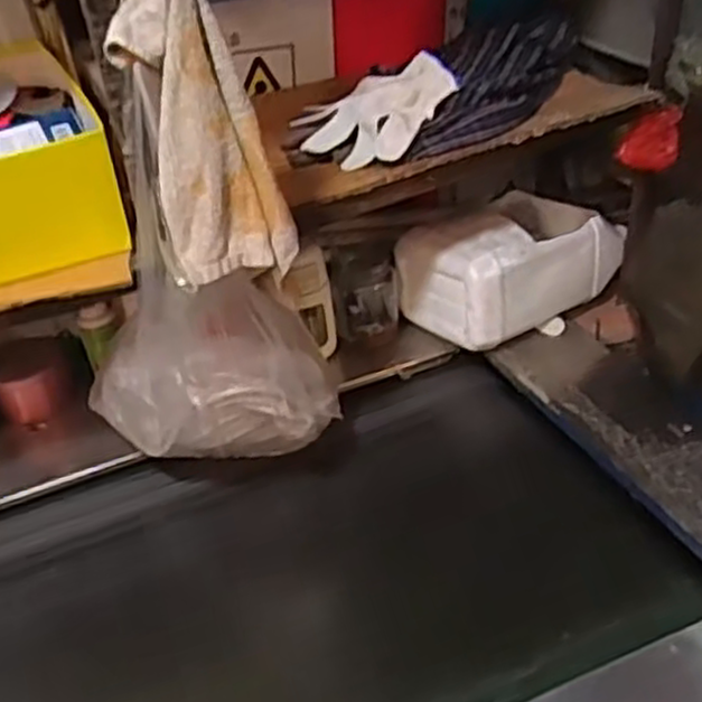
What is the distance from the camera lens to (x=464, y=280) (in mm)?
1003

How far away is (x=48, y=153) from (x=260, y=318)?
233 millimetres

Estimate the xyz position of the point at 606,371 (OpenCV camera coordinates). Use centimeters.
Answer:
(32.0, 2.6, 104.1)

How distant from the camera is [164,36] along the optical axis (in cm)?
64.2

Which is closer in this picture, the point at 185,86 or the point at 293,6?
the point at 185,86

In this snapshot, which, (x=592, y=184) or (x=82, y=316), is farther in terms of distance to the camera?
(x=592, y=184)

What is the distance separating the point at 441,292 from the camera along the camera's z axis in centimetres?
104.4

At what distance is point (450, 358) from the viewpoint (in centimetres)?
108.1

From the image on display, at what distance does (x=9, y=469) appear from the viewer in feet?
3.443

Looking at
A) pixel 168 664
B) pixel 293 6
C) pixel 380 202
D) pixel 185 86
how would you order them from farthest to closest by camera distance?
pixel 293 6 → pixel 380 202 → pixel 168 664 → pixel 185 86

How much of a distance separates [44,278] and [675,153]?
687 millimetres

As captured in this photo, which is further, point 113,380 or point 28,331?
point 28,331

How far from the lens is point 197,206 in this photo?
2.269 ft

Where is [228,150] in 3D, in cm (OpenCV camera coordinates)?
(-9.8, -16.0, 68.7)

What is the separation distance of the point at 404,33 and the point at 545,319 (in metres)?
0.401

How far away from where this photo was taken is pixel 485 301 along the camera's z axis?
1006 millimetres

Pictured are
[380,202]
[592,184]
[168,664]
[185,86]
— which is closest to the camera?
[185,86]

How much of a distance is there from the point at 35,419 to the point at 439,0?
72.3 centimetres

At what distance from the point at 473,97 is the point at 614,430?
39.0 centimetres

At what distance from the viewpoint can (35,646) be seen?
79.3cm

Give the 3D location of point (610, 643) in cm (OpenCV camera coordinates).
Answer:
(22.5, 25.3, 69.8)

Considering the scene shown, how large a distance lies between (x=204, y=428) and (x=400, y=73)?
44.1cm

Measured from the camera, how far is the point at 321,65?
3.426 ft
